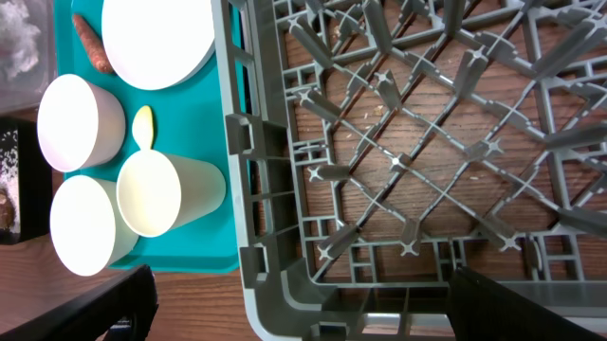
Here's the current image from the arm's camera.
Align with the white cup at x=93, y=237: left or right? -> Left.
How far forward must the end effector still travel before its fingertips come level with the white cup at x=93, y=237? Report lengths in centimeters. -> 24.3 cm.
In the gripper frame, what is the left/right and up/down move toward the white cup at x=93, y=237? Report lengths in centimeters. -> Left: 26.5 cm; down: 16.9 cm.
